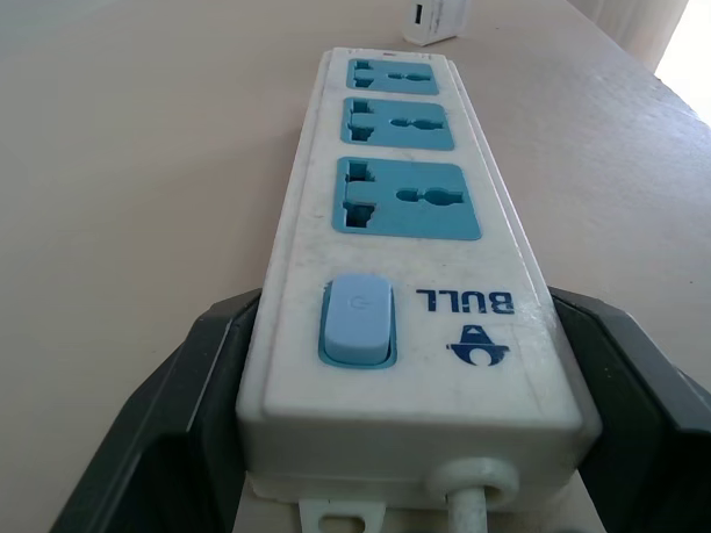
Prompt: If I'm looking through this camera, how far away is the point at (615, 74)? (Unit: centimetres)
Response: Around 27.3 cm.

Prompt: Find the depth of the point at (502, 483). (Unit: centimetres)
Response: About 7.0 cm from the camera.

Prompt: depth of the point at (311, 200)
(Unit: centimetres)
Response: It's about 10.4 cm away.

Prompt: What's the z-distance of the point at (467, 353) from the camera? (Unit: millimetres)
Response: Somewhere near 75 mm.

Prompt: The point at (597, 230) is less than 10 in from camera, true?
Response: yes

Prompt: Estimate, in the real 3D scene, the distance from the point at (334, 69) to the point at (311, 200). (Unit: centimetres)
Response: About 8.8 cm.

